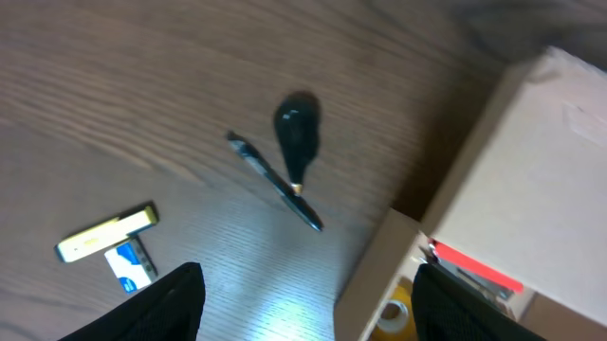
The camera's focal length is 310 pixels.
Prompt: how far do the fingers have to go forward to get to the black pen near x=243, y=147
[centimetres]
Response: 23.1

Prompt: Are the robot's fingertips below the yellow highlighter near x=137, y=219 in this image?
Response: Yes

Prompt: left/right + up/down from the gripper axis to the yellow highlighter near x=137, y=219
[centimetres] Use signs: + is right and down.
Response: (-17.9, 11.8)

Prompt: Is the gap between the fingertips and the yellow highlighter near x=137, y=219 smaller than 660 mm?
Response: Yes

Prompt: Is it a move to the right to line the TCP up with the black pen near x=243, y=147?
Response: No

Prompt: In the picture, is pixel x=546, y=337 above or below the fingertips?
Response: Below

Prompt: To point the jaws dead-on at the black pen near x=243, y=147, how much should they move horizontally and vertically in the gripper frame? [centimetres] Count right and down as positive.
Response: (-6.6, 4.8)

